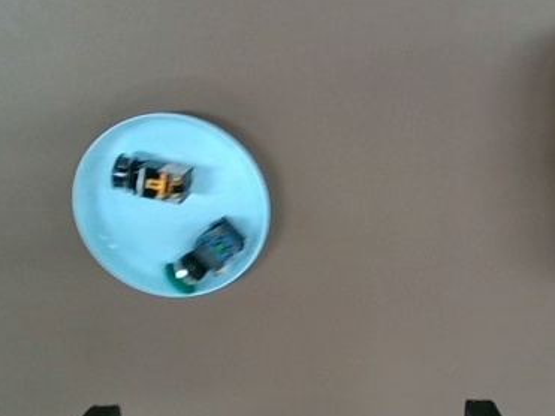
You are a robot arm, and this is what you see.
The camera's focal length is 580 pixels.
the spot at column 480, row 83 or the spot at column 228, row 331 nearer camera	the spot at column 480, row 83
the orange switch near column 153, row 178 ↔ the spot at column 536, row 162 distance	0.360 meters
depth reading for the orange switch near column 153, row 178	0.542 meters
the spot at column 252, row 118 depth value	0.548 meters
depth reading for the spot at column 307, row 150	0.552 meters
